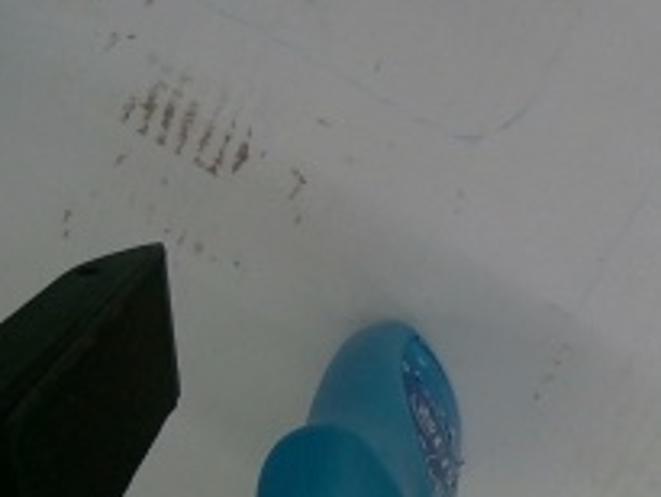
Operator: Report the point-to-point distance between the bottle at pixel (x=372, y=485) and the point at (x=456, y=266).
Robot: 0.185 m
Operator: What's the camera depth reading for the point at (x=456, y=266)?
Robot: 0.357 m
Operator: Camera-to-bottle at pixel (x=372, y=485) range?
Robot: 0.189 m
Operator: Between the point at (x=427, y=246) and the point at (x=656, y=414), how far is it?
Robot: 0.146 m
